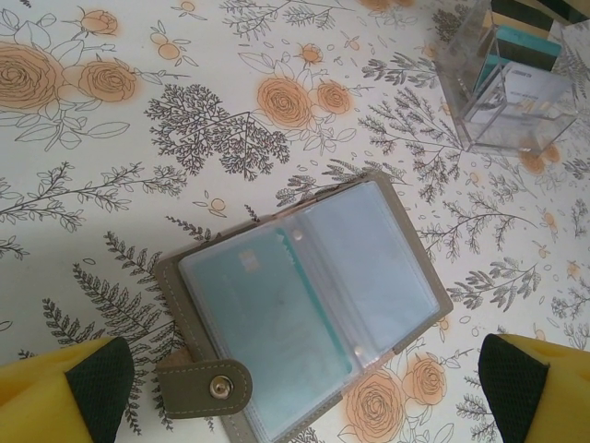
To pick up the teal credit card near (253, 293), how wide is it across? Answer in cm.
5.6
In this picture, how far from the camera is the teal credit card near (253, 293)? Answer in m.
0.177
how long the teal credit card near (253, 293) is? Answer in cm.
9.1
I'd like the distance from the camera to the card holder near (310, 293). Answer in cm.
19.2
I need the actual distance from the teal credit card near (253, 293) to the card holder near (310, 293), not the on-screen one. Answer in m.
0.032
